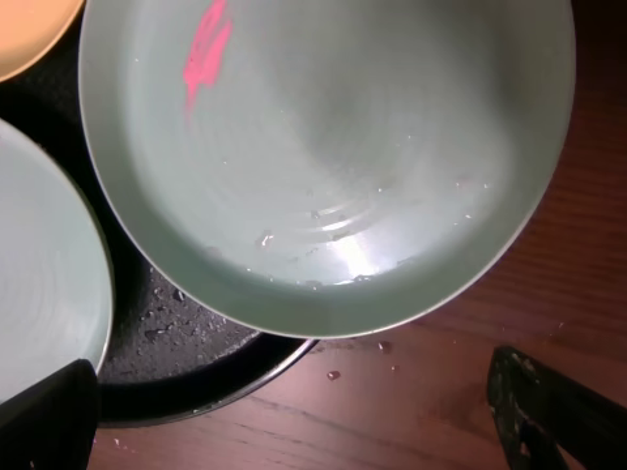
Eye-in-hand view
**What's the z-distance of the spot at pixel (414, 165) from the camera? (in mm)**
171 millimetres

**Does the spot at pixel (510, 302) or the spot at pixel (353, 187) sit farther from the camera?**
the spot at pixel (510, 302)

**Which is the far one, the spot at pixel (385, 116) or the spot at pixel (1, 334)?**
the spot at pixel (1, 334)

